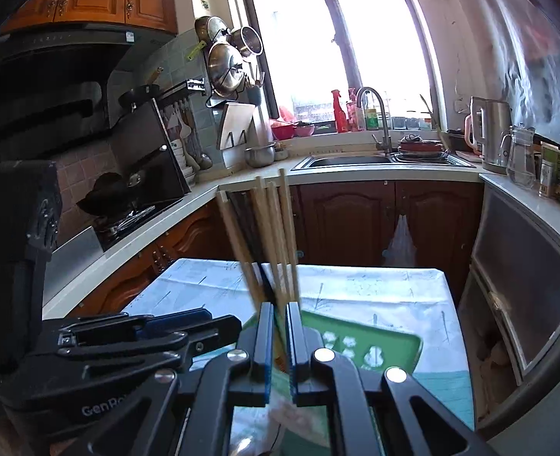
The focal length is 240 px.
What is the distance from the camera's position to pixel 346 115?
1.25 m

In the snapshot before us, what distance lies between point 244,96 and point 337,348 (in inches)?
52.74

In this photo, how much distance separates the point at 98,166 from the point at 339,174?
1.13 meters

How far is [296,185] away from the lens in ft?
2.89

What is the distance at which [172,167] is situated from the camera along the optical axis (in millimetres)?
864

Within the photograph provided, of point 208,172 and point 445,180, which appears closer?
point 445,180

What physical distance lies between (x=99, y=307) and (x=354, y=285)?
0.61 meters

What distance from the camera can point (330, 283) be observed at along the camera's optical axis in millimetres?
424

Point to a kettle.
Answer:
[488,133]

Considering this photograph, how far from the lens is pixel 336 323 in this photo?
0.546 ft

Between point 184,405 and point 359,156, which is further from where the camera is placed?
point 359,156

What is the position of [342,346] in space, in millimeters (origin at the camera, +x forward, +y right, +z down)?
(168, 51, 95)

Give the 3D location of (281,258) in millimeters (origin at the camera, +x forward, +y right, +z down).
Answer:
(176, 1, 23)

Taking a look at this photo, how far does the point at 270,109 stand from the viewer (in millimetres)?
1428

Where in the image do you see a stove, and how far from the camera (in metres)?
(123,217), 0.760 metres

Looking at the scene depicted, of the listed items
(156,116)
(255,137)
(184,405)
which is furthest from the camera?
(255,137)

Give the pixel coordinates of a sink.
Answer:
(346, 160)

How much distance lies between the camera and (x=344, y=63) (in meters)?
1.18

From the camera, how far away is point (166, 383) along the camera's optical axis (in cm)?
5.8

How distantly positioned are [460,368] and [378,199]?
0.69m
